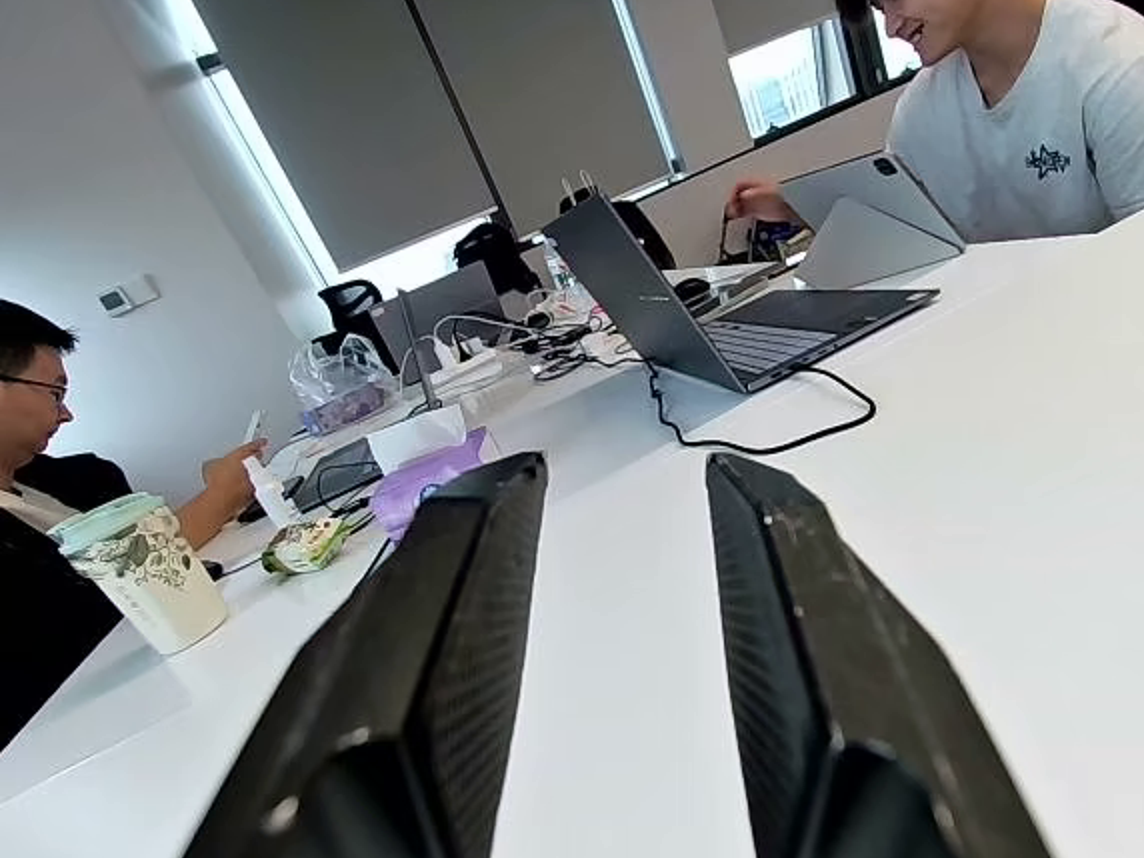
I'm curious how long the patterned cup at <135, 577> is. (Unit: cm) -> 15.1 centimeters
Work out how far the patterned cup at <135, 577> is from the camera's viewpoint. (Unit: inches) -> 20.9 inches
